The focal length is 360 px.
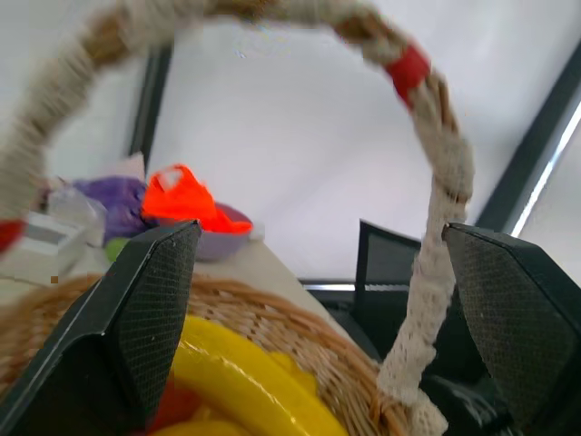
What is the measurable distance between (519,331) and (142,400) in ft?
0.244

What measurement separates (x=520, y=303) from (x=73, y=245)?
43.5 centimetres

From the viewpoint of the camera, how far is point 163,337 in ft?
0.247

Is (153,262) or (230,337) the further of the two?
(230,337)

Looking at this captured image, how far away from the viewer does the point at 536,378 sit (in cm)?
6.6

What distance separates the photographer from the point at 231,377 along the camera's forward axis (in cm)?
19.3

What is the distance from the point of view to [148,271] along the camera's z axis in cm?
6.9

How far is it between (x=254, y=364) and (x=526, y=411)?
150mm

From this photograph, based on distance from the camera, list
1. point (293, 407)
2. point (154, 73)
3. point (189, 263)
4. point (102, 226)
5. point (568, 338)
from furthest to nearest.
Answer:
point (154, 73)
point (102, 226)
point (293, 407)
point (189, 263)
point (568, 338)

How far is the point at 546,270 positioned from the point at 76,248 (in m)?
0.447

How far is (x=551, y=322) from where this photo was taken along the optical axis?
62mm

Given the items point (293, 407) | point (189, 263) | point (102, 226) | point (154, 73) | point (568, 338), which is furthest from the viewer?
point (154, 73)

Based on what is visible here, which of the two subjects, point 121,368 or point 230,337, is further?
point 230,337

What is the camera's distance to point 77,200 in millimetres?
448

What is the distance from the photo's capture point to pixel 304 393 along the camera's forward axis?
0.191m

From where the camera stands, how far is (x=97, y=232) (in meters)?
0.436

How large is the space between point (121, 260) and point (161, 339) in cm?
1.8

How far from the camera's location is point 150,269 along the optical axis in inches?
2.75

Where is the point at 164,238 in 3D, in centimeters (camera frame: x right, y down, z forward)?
(-2.7, 0.5, 7.9)

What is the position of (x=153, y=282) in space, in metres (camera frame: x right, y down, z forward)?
(-0.026, 0.013, 0.071)

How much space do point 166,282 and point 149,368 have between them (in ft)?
0.058

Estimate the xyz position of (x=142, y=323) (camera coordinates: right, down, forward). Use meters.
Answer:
(-0.027, 0.020, 0.066)

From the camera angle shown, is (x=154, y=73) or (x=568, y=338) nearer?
(x=568, y=338)
